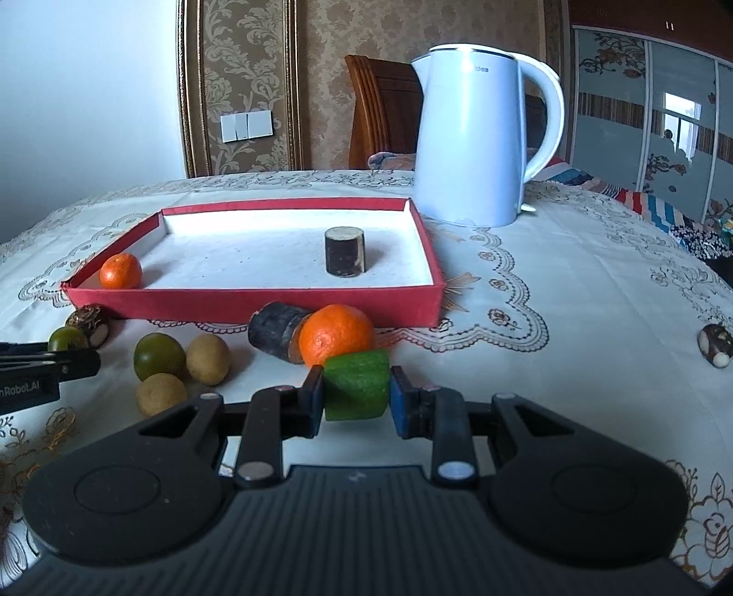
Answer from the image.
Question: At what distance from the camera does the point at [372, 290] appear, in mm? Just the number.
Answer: 218

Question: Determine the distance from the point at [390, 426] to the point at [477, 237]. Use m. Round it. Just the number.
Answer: 0.28

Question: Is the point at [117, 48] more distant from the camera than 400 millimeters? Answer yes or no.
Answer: yes

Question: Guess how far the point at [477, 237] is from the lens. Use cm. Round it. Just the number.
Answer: 38

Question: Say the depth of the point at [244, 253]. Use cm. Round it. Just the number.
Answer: 34

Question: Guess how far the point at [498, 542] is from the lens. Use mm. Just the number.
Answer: 37

